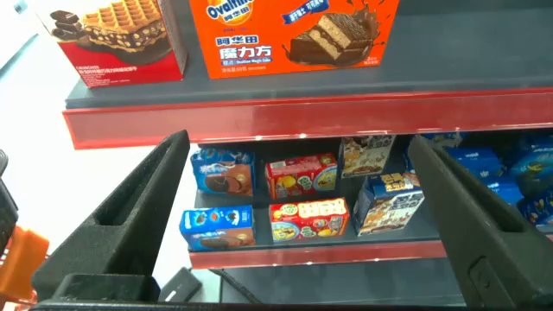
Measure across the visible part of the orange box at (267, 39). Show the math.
Real span ≈ 16.9 cm
Edges: (200, 39), (387, 39)
Span in the image = 387 − 200 = 187 px
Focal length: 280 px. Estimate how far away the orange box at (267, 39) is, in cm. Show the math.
Depth = focal length × real span ÷ span in the image = 280 × 16.9 ÷ 187 = 25.3 cm
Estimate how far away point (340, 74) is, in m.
0.272
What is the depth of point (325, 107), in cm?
26.3
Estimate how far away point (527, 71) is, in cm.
26.7
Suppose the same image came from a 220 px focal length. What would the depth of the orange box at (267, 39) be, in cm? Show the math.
Depth = focal length × real span ÷ span in the image = 220 × 16.9 ÷ 187 = 19.9 cm
